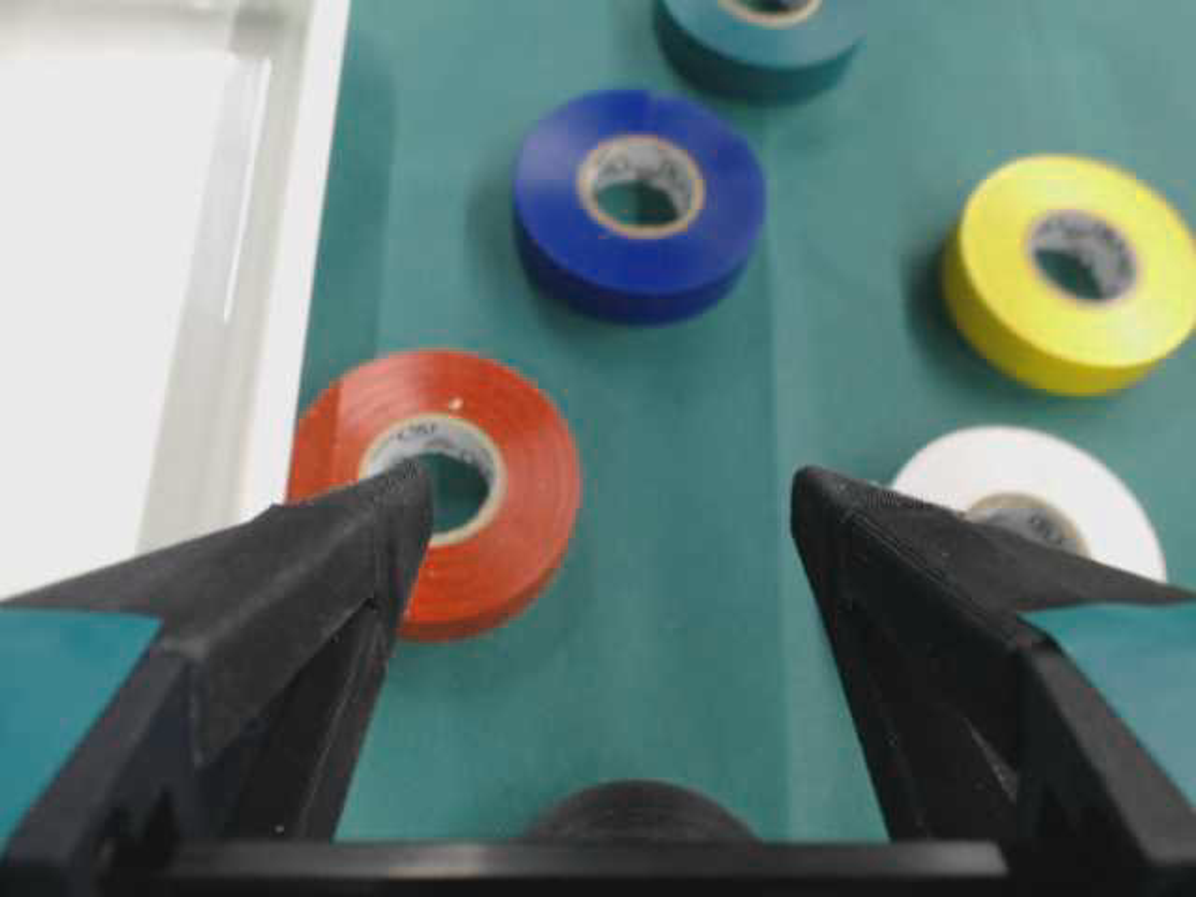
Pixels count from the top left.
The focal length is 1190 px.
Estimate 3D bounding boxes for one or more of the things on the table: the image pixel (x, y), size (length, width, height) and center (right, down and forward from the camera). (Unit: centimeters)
- blue tape roll: [606, 268]; [7.2, 7.1, 1.9]; [1.1, -7.0, 35.3] cm

